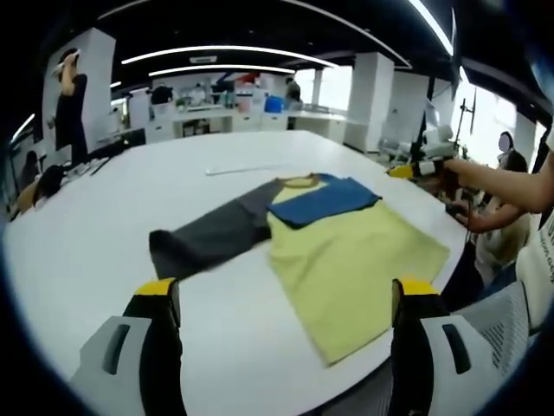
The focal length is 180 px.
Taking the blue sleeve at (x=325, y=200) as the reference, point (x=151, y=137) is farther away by 1332 mm.
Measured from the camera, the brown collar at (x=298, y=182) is 490 mm away.
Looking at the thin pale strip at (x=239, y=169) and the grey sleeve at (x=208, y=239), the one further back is the thin pale strip.
